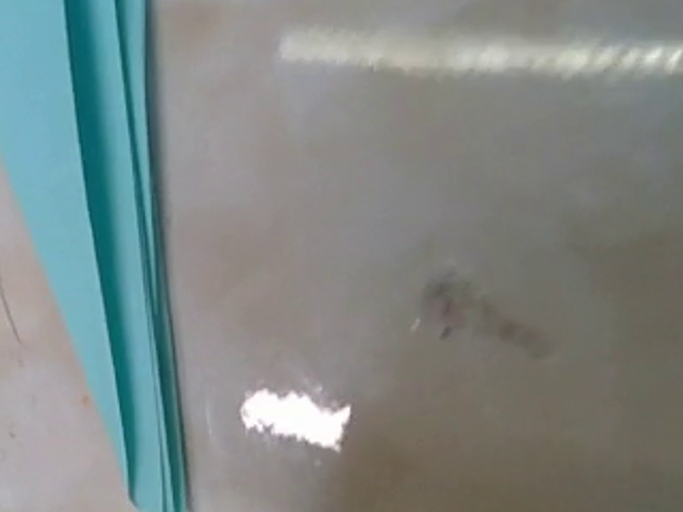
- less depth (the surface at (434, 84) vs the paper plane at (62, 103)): The surface at (434, 84)
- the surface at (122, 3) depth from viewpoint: 99 millimeters
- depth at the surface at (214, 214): 99 millimeters
